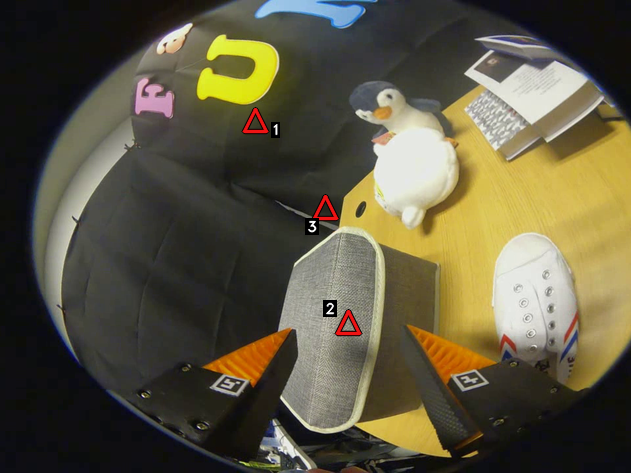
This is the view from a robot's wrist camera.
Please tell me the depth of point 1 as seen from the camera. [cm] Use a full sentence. From where the picture was taken, point 1 is about 64.9cm away.
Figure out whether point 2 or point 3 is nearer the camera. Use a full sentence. Depth-wise, of point 3 and point 2, the nearer is point 2.
